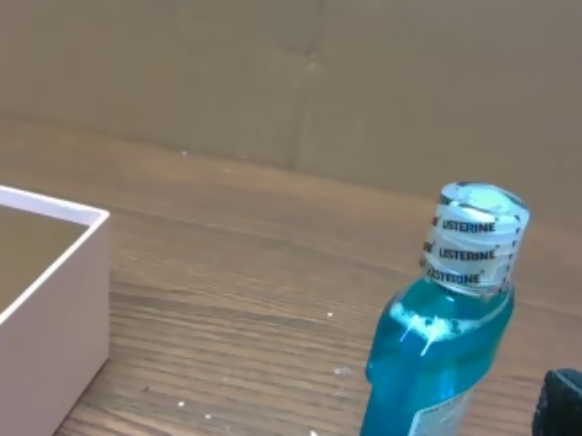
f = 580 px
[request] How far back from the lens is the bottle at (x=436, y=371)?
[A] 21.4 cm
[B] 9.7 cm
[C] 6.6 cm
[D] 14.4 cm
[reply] [A]
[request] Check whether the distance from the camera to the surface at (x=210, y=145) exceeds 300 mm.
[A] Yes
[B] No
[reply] [A]
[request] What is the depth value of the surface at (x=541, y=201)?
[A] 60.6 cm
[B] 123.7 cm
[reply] [A]
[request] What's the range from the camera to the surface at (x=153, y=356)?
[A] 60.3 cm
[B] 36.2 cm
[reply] [B]
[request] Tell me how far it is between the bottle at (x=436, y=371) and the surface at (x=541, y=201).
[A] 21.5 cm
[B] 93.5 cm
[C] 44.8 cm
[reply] [C]
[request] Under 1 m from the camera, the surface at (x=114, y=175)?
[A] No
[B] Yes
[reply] [B]
